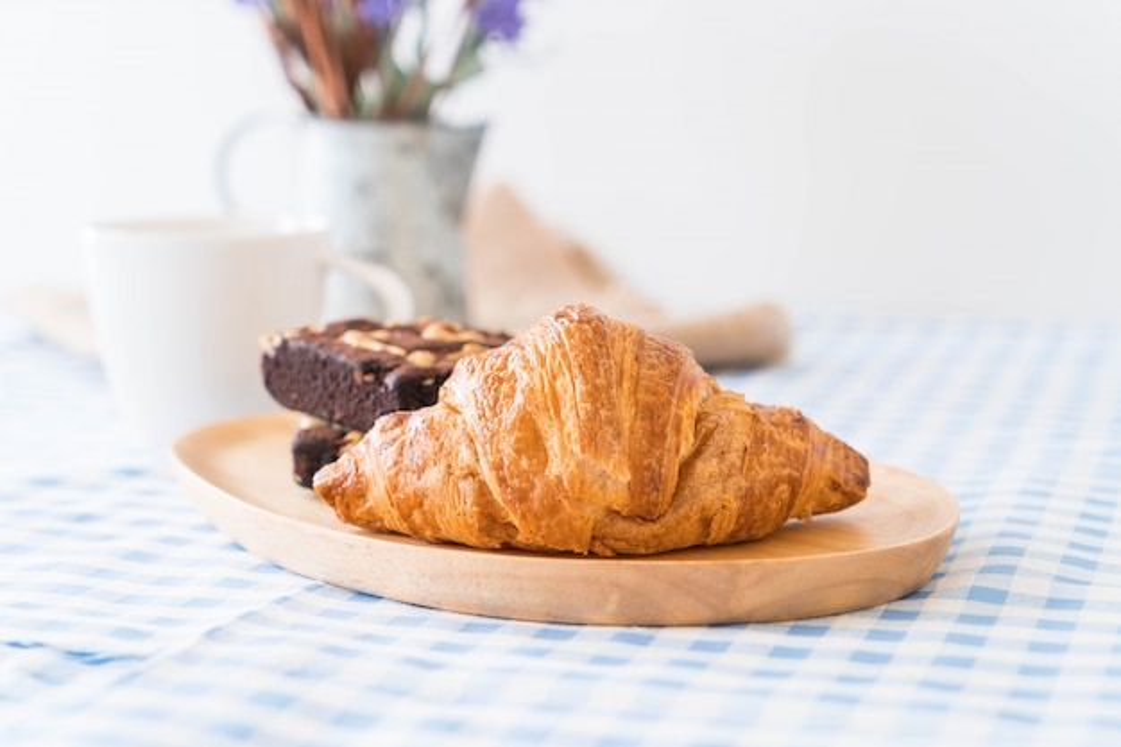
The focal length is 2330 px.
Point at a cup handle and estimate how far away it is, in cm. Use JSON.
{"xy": [378, 283], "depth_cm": 82.6}
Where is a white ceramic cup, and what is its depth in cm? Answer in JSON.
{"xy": [205, 312], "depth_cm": 78.1}
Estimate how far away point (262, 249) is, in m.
0.79
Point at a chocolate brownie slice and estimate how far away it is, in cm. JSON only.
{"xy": [366, 366], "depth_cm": 65.5}
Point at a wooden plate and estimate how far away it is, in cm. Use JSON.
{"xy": [572, 586], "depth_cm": 58.0}
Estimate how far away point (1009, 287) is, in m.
1.28
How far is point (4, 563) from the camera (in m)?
0.64
